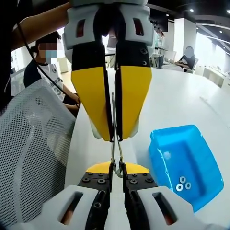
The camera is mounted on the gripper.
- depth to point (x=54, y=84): 71.1 centimetres.
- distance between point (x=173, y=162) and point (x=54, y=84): 90.0 centimetres.
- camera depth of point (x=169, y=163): 17.0 centimetres.
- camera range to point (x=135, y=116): 6.2 centimetres.
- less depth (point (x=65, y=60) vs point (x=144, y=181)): Point (x=144, y=181).
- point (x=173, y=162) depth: 17.0 centimetres.
